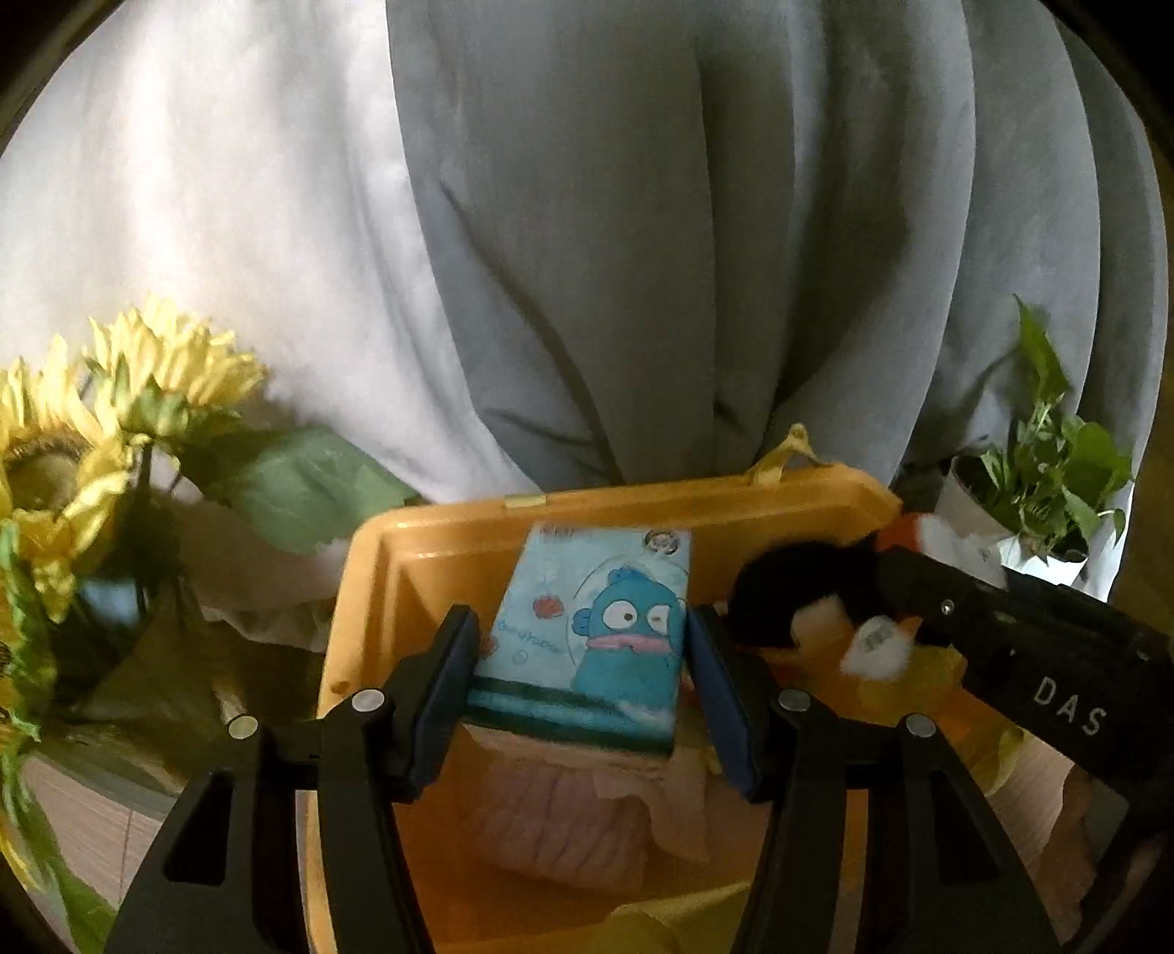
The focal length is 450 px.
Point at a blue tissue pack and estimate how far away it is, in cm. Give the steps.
Position in the image: (580, 650)
Endpoints: (493, 625), (682, 644)
Size in the image = sqrt((682 - 493)^2 + (644 - 625)^2) = 190 px
Physical size: about 4.8 cm
Depth = focal length * physical size / size in the image = 450 * 4.8 / 190 = 11.4 cm
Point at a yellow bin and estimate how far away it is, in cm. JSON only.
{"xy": [417, 561], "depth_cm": 19.2}
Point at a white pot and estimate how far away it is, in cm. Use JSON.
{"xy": [955, 508], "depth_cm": 22.6}
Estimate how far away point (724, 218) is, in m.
0.18
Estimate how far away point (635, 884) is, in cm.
13.8
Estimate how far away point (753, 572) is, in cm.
17.9
